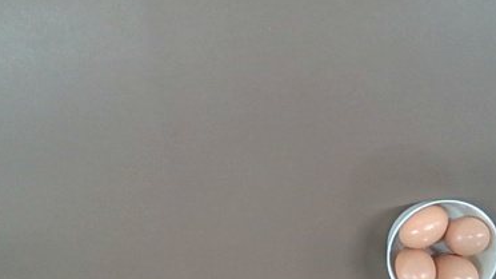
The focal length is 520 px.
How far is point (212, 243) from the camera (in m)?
0.577
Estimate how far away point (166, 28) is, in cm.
52.9
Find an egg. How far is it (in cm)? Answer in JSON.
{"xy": [426, 226], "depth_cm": 53.0}
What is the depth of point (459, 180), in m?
0.560
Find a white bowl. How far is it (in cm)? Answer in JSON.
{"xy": [487, 259], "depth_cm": 54.2}
